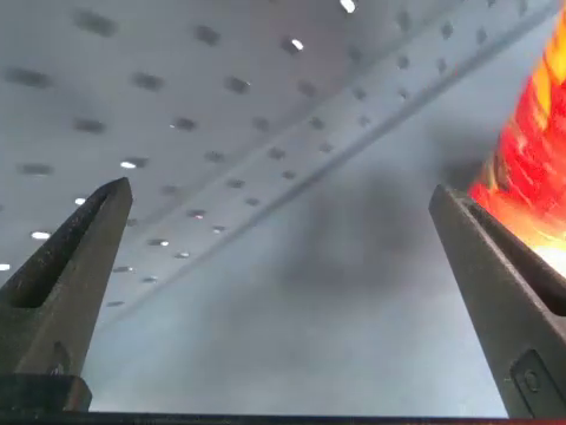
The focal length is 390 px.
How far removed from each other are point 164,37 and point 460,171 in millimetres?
158

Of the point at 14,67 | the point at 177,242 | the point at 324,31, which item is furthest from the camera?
the point at 177,242

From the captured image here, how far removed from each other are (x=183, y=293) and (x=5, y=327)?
15.8cm

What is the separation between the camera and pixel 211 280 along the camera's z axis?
0.731 feet

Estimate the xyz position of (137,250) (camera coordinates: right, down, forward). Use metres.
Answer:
(-0.076, 0.020, 0.197)

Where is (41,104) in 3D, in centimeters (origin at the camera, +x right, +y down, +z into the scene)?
(-7.6, -3.4, 11.5)

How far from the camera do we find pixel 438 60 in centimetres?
20.2

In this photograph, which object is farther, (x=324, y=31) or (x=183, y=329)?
(x=183, y=329)

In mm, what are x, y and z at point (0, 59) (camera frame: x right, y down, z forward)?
(-78, -42, 100)

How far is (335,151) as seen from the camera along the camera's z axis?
0.721ft

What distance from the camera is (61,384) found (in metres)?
0.062

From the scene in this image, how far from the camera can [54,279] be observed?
0.083m

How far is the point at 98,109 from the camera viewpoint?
0.416 ft

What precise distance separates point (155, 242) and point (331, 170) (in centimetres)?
10.5

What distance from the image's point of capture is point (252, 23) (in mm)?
134

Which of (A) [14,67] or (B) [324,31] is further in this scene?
(B) [324,31]

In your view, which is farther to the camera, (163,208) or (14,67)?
(163,208)

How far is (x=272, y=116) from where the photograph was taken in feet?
0.571

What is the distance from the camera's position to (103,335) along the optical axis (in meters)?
0.227

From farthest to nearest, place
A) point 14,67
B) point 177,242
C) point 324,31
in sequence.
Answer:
point 177,242, point 324,31, point 14,67

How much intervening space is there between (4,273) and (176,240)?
0.267 feet

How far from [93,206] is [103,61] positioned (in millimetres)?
47

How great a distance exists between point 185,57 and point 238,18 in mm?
22
